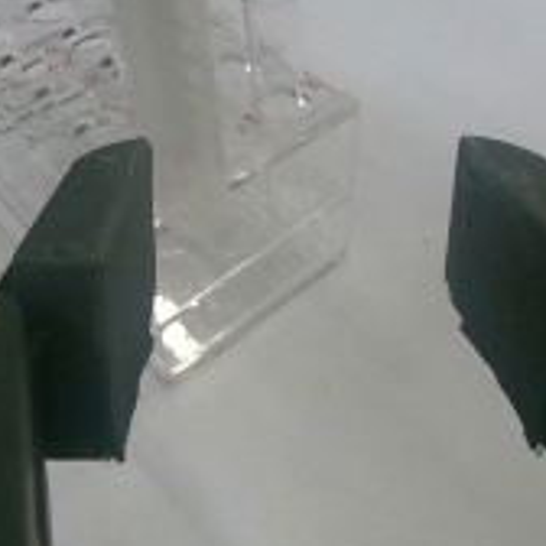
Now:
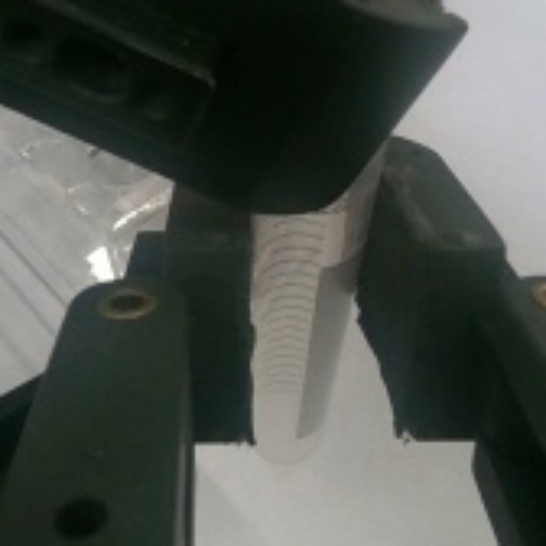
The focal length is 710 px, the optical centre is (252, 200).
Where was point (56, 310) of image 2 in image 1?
hidden
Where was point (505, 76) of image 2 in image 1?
[507, 107]
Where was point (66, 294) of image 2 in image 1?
hidden
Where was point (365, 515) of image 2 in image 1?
[363, 498]
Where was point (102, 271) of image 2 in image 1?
hidden
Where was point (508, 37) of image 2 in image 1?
[512, 71]
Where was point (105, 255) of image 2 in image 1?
hidden
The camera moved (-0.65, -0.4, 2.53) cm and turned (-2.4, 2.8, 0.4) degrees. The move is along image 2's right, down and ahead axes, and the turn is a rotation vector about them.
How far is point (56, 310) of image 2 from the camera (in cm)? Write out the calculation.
In image 1: hidden, so can't triangulate
Depth by eye ≈ 21.6 cm
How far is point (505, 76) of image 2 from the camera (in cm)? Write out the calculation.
In image 1: (507, 107)
Lens distortion: small
With the camera's turn undone = (507, 107) rotated by (2.4, -2.8, -0.4) degrees = (469, 77)
Disparity in x = 469 - 505 = -36 px
Pixels from centre = 469 - 252 = 217 px
Depth = (focal length × move right - pixels from centre × move ahead) / disparity = (710 × (-0.65) - 217 × 2.53) / (-36) = (-461.5 - 549.01) / (-36) = -1010.51 / (-36) = 28.1 cm
